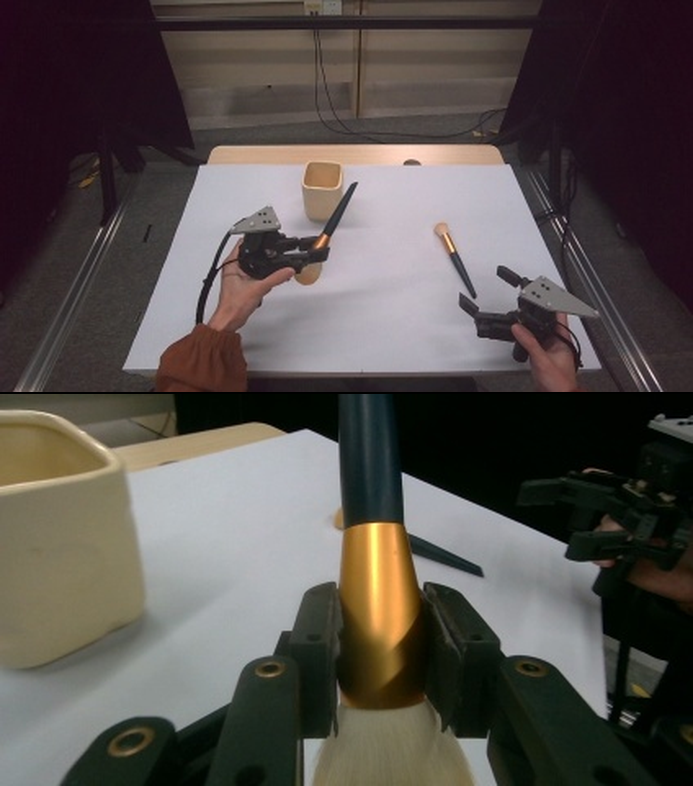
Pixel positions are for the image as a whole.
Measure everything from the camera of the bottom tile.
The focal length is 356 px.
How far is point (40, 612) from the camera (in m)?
0.175
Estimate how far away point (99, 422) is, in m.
1.381
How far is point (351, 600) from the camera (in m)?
0.080
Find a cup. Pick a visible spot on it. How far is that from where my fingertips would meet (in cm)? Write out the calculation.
Where the fingertips would meet: pixel (377, 613), depth: about 11.4 cm
Cup: pixel (59, 531), depth: about 16.2 cm
Forward = object depth - fingertip depth = 16.2 - 11.4 = 4.8 cm
Right of the fingertips: about -14.2 cm
Down from the fingertips: about -3.4 cm
Total distance = sqrt(forward^2 + right^2 + down^2) = sqrt(4.8^2 + (-14.2)^2 + (-3.4)^2) = 15.4 cm
